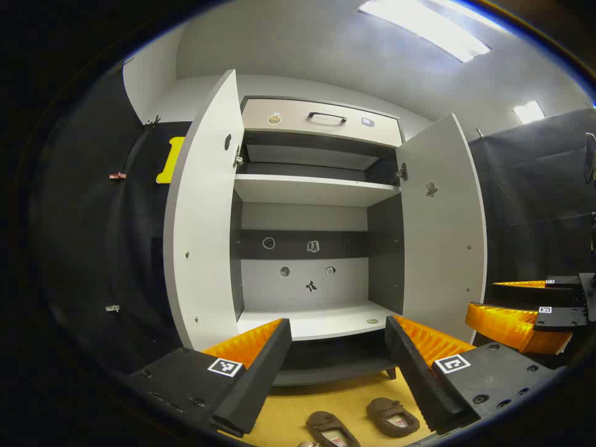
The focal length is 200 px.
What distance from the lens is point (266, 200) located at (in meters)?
0.705

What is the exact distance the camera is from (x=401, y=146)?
50.0 cm

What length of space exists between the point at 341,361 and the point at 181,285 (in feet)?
1.943

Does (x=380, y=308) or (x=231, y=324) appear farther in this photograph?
(x=380, y=308)

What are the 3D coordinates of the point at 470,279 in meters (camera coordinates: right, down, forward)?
(0.320, 0.123, 0.254)

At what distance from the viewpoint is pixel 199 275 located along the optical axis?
0.241m

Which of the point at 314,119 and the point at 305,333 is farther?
the point at 314,119

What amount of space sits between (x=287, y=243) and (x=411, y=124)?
1.710 meters

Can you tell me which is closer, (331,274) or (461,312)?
(461,312)

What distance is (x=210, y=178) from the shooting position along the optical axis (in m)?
0.286

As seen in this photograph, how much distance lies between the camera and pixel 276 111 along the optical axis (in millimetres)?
507

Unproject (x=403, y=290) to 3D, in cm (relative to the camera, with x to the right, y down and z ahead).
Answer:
(29.9, 22.2, 48.5)

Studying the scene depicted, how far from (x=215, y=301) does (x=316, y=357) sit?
0.480 metres

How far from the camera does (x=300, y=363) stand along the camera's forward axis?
0.495 m

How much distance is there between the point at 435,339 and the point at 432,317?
39.8cm

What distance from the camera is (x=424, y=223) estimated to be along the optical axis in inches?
16.14

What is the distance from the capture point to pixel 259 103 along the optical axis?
20.01 inches
